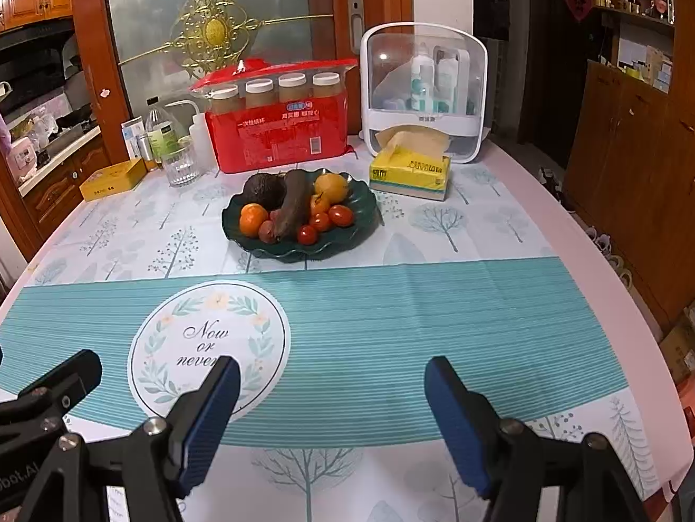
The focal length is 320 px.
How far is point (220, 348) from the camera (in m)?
0.337
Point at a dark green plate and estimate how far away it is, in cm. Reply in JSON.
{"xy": [337, 239], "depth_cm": 44.6}
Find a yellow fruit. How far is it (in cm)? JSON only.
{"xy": [331, 184], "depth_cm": 49.2}
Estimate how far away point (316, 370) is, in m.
0.313
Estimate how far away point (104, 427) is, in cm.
25.9
